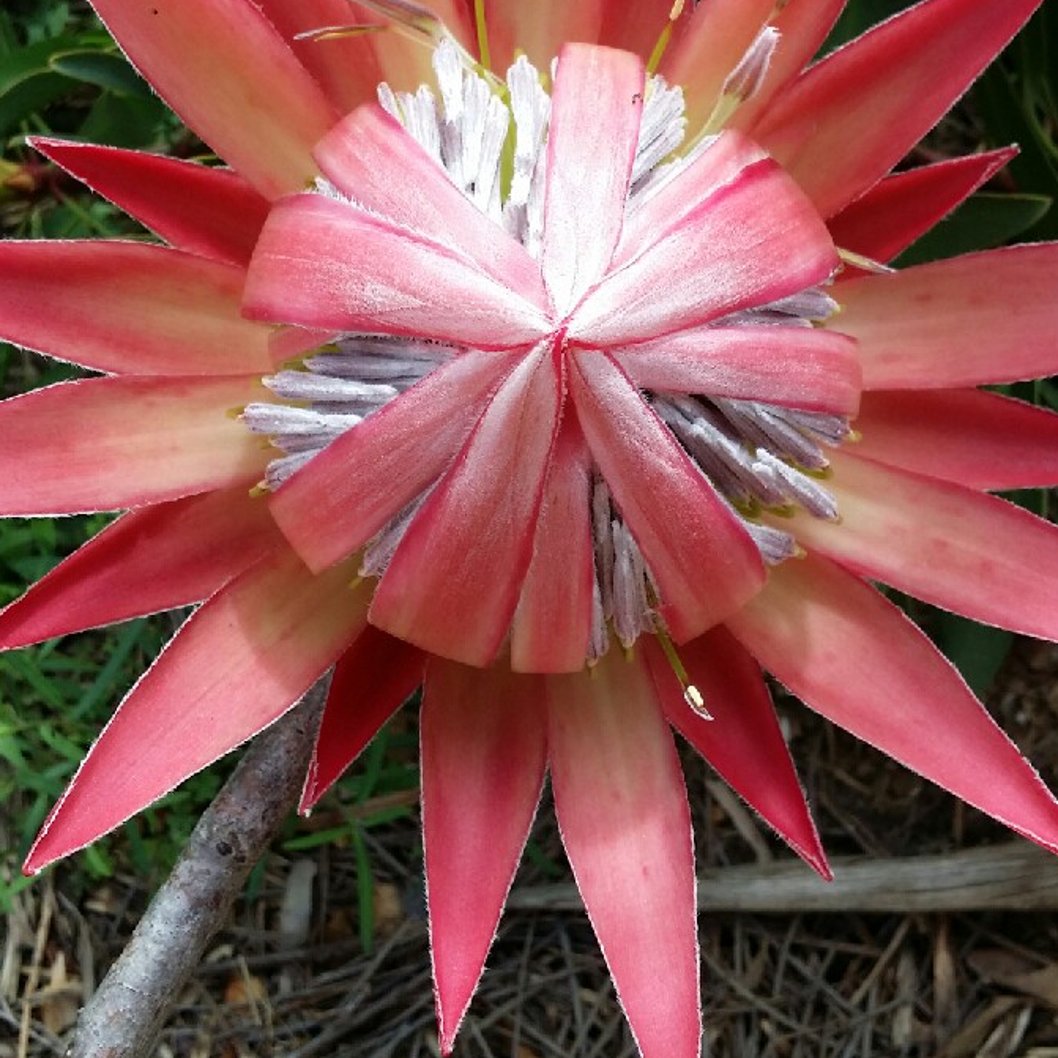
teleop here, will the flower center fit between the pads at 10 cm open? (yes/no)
yes

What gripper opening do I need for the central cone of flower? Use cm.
6.8 cm

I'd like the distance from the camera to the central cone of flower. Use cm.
24.1 cm

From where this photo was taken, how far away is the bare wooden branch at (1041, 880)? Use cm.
39.0 cm

